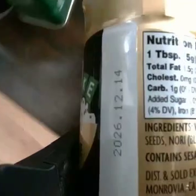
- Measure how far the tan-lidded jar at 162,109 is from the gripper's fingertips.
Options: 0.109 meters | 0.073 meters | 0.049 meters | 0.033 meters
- 0.049 meters
